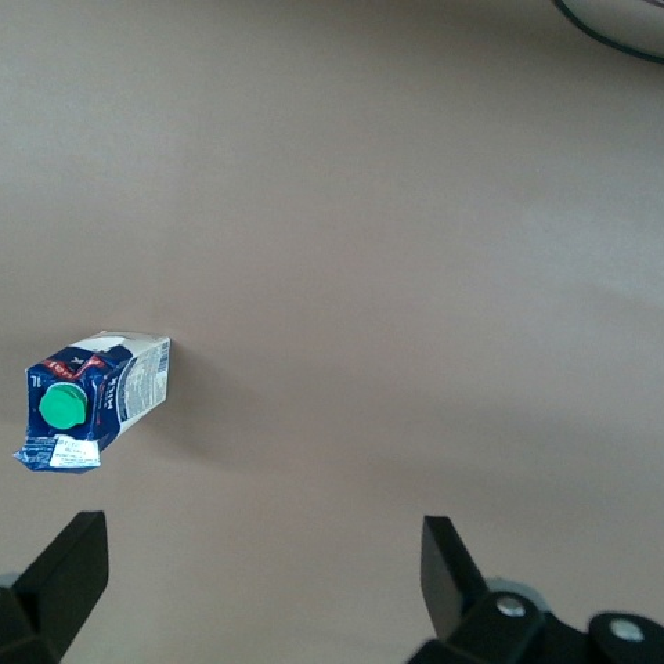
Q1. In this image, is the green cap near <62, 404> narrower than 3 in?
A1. yes

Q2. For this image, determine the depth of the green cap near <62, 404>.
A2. 15.1 in

